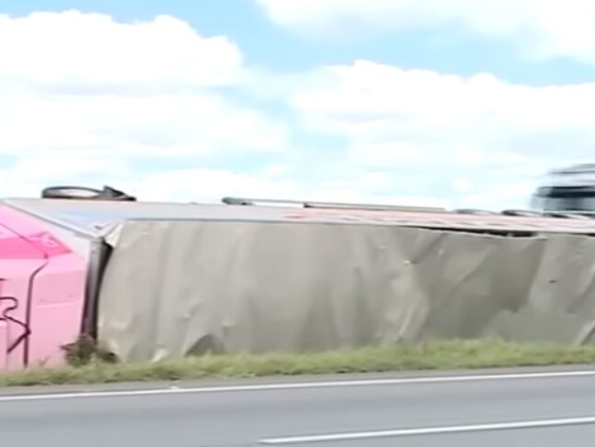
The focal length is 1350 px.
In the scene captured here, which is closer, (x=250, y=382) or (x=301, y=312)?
(x=250, y=382)

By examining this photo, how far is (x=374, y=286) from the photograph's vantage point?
60.4 ft

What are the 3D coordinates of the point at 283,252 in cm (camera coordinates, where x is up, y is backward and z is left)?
(-39, -1770, 18)

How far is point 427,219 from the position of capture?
21.0m

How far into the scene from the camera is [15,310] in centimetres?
1622

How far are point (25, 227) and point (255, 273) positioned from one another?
3019mm

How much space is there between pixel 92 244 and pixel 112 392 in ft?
10.8

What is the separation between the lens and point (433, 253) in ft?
61.9

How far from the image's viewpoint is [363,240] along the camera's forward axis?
18290mm

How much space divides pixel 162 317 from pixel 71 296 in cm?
116

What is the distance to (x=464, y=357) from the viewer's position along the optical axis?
1766cm

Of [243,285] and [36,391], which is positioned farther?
[243,285]

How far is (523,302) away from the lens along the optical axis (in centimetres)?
1961

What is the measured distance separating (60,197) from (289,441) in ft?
35.7

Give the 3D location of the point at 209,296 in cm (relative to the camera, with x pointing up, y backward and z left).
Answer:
(-93, -1716, 112)

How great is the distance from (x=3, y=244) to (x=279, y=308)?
11.9 ft

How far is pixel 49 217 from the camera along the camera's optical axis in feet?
58.5

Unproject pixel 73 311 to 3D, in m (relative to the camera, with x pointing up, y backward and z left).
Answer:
(-1.08, -16.59, 2.75)

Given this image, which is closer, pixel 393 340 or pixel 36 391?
pixel 36 391

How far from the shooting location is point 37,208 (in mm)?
18509

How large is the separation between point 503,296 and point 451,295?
0.92m
